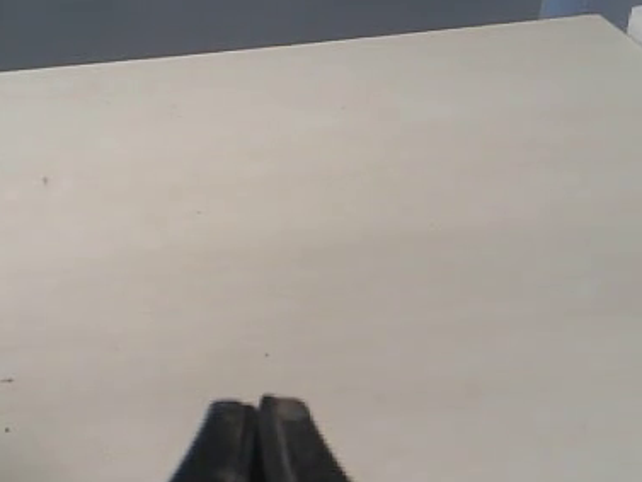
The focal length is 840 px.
The spot at x=533, y=264 has a depth from the camera of 429 mm.
Given the spot at x=103, y=14 and the spot at x=206, y=252, the farther one from the lens is the spot at x=103, y=14.
Seen from the camera, the spot at x=460, y=317 lies at a depth of 399 mm.
For the spot at x=452, y=75 versus the spot at x=355, y=314, the deeper object is the spot at x=452, y=75.
The spot at x=412, y=321 has a depth from the camera of 397 mm.
